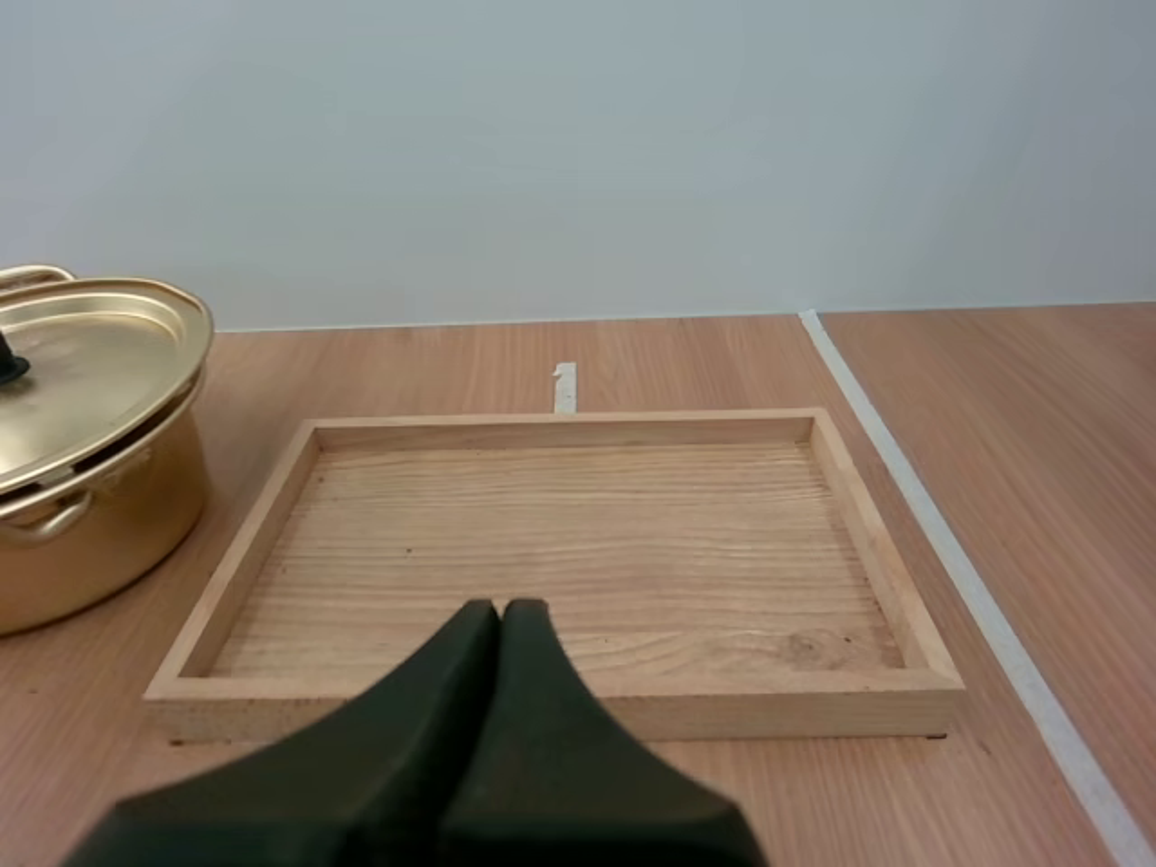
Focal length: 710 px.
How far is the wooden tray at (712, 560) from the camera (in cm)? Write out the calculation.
Physical size ≈ 25.8 cm
Edges: (210, 583), (905, 571)
Apparent size = √((905 - 210)² + (583 - 571)²) = 695 px
Distance from the camera = focal length × physical size / apparent size = 710 × 25.8 / 695 = 26.4 cm
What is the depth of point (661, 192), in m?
0.43
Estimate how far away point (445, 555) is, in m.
0.29
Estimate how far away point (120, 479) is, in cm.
26.2
